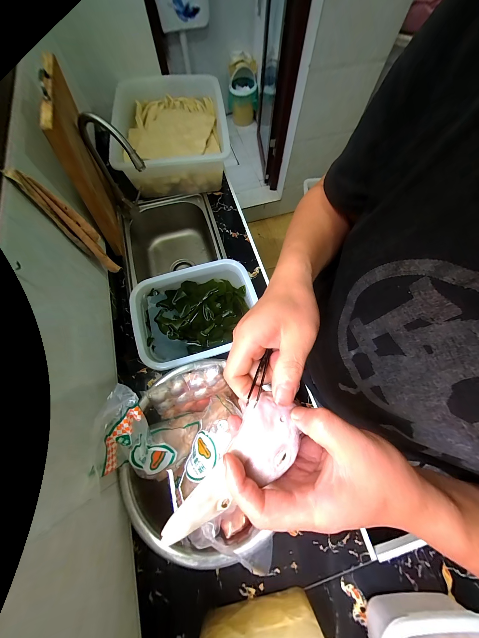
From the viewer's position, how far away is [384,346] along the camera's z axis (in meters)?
0.237

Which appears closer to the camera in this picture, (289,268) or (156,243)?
(289,268)

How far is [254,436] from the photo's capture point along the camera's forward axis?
170 millimetres

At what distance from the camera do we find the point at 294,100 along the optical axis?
0.863 meters

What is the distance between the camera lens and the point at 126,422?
1.178 feet

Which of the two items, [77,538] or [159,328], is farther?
[159,328]

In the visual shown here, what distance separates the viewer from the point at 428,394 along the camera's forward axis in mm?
198

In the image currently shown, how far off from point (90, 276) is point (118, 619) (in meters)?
0.594

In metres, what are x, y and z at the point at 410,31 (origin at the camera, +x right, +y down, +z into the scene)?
(0.583, -0.983, 0.737)

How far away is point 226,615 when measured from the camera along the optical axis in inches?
16.27

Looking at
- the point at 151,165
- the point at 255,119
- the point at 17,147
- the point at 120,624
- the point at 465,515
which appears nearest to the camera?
the point at 465,515

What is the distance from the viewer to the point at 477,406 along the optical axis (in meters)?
0.167

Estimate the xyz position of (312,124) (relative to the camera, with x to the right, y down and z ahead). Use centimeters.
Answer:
(35.4, -94.1, 104.5)

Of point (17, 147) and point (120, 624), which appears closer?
point (120, 624)

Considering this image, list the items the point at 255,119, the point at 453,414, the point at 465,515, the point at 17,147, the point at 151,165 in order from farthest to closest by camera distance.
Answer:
the point at 255,119, the point at 151,165, the point at 17,147, the point at 453,414, the point at 465,515

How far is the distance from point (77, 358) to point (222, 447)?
13.02 inches

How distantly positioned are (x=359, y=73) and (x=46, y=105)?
3.793ft

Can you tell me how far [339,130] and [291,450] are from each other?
1516 millimetres

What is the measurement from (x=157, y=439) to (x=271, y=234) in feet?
5.536

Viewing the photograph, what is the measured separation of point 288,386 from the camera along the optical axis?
171 mm

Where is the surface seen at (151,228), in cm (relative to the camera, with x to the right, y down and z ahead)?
(-37.5, -38.5, 91.7)

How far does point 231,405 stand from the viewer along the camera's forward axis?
48.0 cm

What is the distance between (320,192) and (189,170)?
625 millimetres
